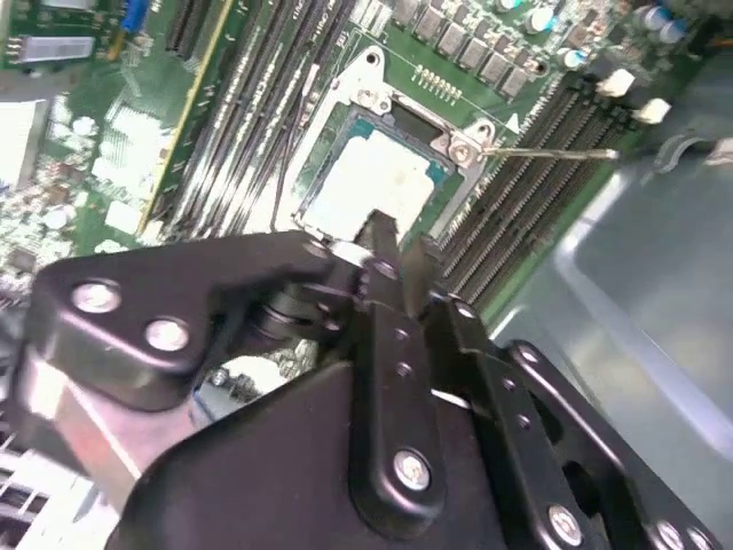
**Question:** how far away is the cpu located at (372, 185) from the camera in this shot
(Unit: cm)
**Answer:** About 20.1 cm.

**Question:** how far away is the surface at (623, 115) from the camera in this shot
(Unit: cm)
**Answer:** About 19.0 cm.

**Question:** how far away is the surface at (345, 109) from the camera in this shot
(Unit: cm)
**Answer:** About 19.2 cm.

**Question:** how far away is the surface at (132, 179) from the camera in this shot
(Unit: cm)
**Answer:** About 20.5 cm.

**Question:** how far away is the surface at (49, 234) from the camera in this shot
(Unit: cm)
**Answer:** About 21.6 cm.

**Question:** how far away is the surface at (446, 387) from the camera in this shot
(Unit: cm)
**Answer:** About 10.9 cm.

